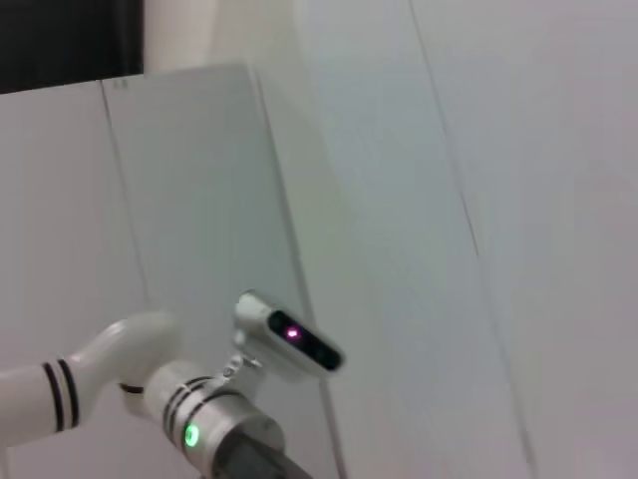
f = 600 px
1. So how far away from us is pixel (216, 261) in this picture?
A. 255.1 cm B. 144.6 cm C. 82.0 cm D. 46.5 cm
B
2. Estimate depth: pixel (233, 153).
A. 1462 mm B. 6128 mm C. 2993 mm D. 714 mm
A
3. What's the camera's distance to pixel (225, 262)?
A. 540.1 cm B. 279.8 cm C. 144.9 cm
C
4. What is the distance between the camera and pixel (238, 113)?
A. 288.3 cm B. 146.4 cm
B
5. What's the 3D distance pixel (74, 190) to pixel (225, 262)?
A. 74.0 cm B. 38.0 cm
B
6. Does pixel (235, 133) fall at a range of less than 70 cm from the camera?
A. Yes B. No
B
